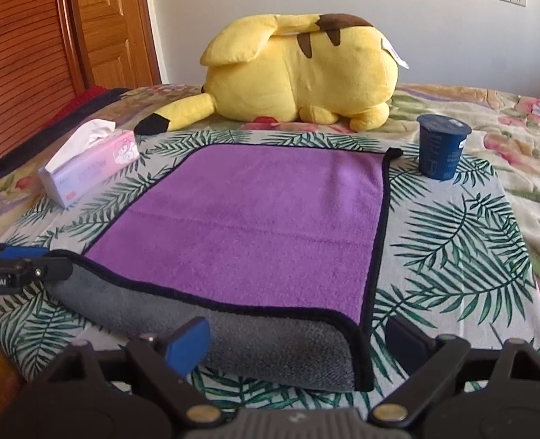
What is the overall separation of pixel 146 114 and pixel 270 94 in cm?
36.3

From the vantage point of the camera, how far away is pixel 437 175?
1.109ft

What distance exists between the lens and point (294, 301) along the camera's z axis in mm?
220

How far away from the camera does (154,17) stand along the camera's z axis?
61.44 inches

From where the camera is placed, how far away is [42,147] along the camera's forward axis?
24.63 inches

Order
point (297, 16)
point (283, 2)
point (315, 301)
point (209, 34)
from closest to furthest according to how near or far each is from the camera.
point (315, 301) → point (297, 16) → point (283, 2) → point (209, 34)

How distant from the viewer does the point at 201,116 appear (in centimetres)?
59.2

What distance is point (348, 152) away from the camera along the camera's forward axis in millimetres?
401

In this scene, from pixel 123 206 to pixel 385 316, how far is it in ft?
1.058

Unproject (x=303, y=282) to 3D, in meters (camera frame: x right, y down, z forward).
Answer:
(0.024, 0.047, 0.233)

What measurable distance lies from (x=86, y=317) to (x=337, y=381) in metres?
0.205

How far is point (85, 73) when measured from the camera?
79.9 cm

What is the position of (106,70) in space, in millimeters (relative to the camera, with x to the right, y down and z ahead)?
(-874, -799, 1387)

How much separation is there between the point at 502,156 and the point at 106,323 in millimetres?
580

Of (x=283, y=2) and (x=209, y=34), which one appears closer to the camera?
(x=283, y=2)

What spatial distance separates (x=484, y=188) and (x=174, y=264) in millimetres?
355

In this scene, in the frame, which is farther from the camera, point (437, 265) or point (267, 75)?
point (267, 75)

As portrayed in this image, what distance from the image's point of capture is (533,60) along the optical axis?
0.944 m

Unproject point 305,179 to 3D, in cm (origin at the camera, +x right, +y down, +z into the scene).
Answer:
(3.9, -4.6, 35.5)

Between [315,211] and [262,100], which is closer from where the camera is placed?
[315,211]

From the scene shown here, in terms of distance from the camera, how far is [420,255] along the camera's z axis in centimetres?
24.5

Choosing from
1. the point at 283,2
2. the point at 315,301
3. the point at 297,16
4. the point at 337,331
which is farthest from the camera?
the point at 283,2

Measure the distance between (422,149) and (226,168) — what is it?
243mm
